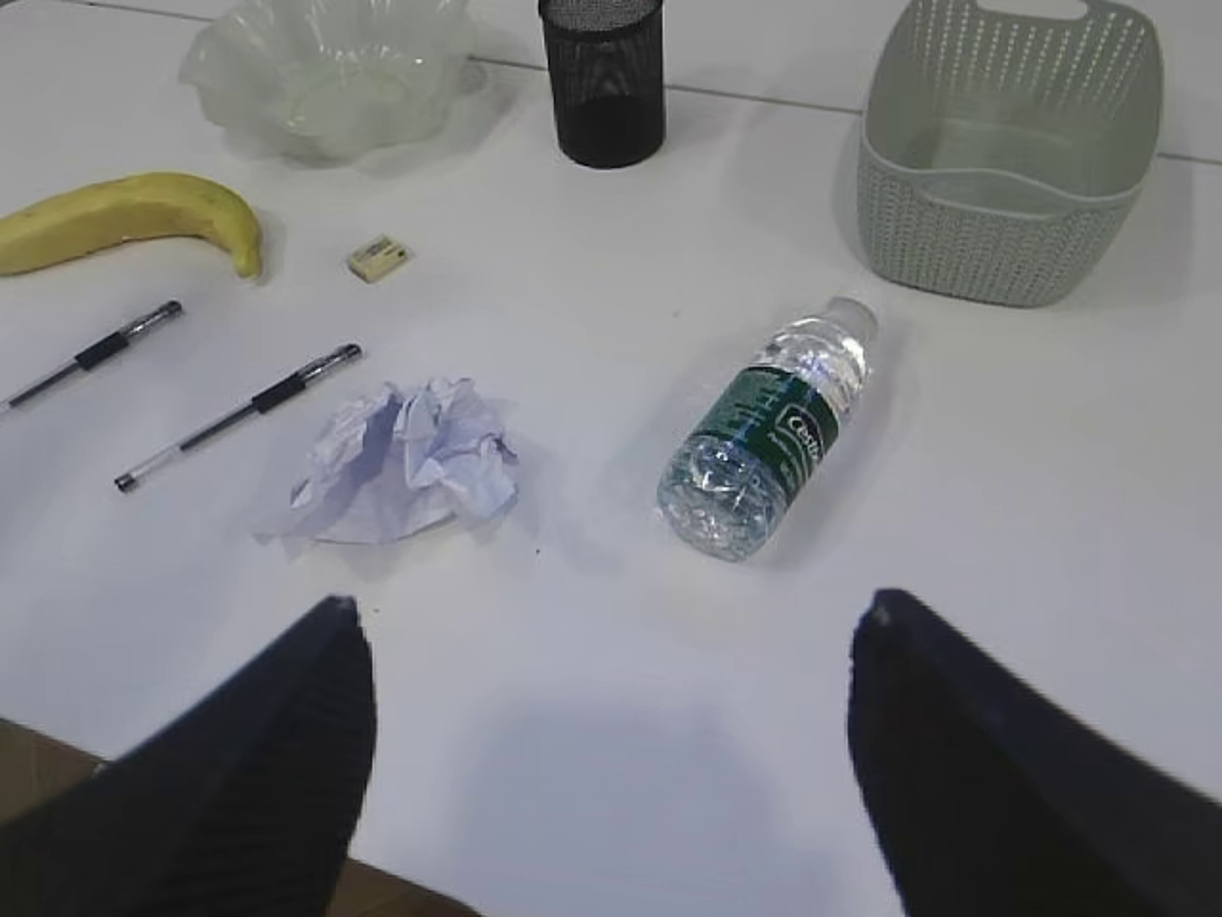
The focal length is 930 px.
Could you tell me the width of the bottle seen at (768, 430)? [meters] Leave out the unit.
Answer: 0.059
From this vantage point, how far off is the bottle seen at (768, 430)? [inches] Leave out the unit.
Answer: 17.3
